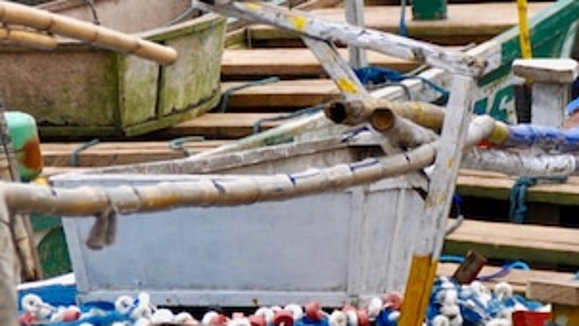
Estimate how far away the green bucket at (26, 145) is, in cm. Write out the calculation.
Edges: (21, 111), (27, 181)
Real span ≈ 18.4 cm
Span in pixels = √((27 − 21)² + (181 − 111)²) = 70 px
Focal length ≈ 4300 px
Depth = focal length × real span / span in pixels = 4300 × 18.4 / 70 = 1130.3 cm
